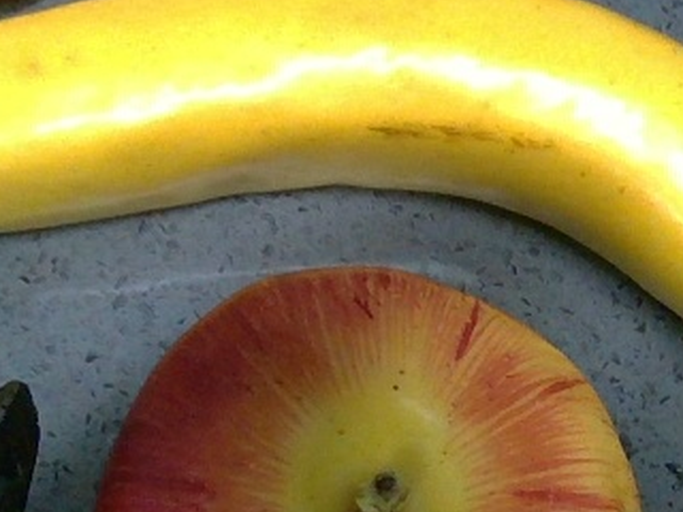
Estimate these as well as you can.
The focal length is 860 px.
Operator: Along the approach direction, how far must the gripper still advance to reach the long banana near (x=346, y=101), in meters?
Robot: around 0.059 m
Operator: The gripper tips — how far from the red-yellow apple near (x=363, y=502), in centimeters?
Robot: around 1.4 cm
